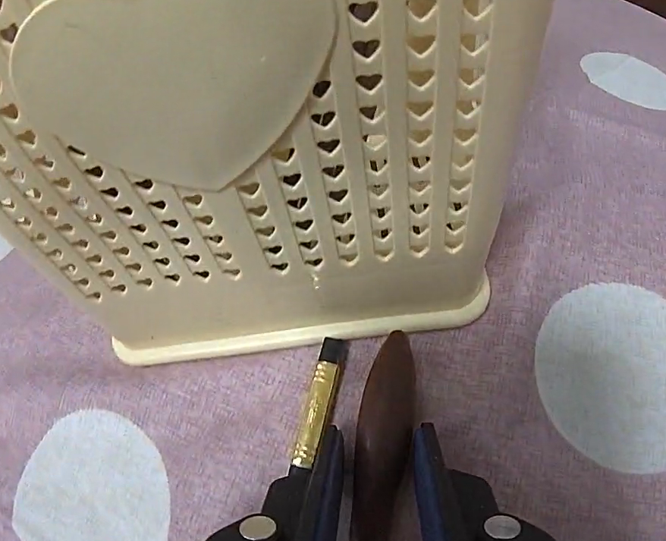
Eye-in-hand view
Operator: Which is the far one, the metal-bowled spoon at (381,439) or pixel (52,462)?
Robot: pixel (52,462)
Operator: What's the additional depth of pixel (557,344) compared with pixel (515,527)? (Unit: inches) Leave out the unit.
Robot: 2.5
Operator: If I'm looking through this camera, how far away is pixel (370,204)? (Unit: inches) Leave out the unit.
Robot: 4.1
Operator: Camera distance of pixel (512,329)? (Unit: inches) Leave out the unit.
Robot: 5.5
Operator: What's the z-distance of pixel (194,107) from the camera? (Unit: inches) Leave out the unit.
Robot: 3.0
Operator: Checking: how far is pixel (532,536) from my camera right now? (Unit: inches) Leave out the unit.
Robot: 2.6
